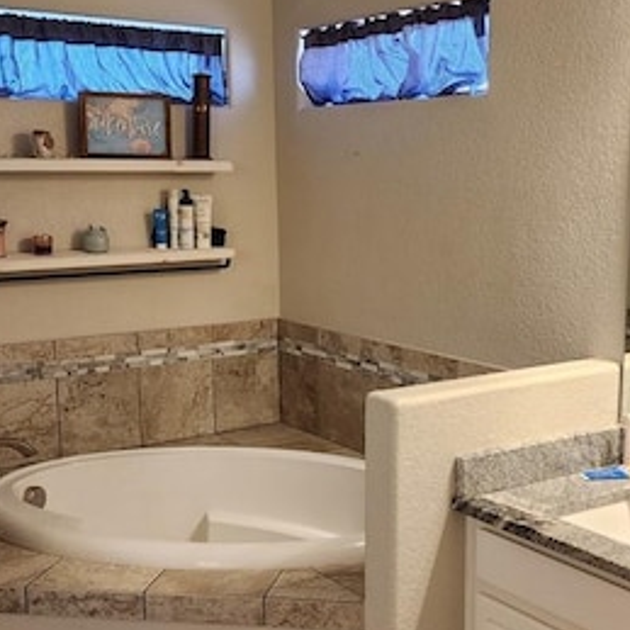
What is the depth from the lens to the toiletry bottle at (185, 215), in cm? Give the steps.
Edges: (186, 189), (186, 249)
Physical span across the line of sight ≈ 21.1 cm
Apparent span = 249 - 189 = 60 px
Focal length ≈ 1050 px
Distance from the camera = focal length * physical span / apparent span = 1050 * 21.1 / 60 = 369.2 cm
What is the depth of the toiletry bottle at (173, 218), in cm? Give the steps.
Edges: (171, 188), (171, 249)
Physical span across the line of sight ≈ 20.9 cm
Apparent span = 249 - 188 = 61 px
Distance from the camera = focal length * physical span / apparent span = 1050 * 20.9 / 61 = 359.8 cm
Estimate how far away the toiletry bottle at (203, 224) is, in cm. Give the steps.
Edges: (203, 194), (203, 248)
Physical span across the line of sight ≈ 19.0 cm
Apparent span = 248 - 194 = 54 px
Distance from the camera = focal length * physical span / apparent span = 1050 * 19.0 / 54 = 369.4 cm
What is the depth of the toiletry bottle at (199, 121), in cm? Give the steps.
Edges: (201, 72), (200, 160)
Physical span across the line of sight ≈ 30.1 cm
Apparent span = sqrt((201 - 200)^2 + (160 - 72)^2) = 88 px
Distance from the camera = focal length * physical span / apparent span = 1050 * 30.1 / 88 = 359.1 cm
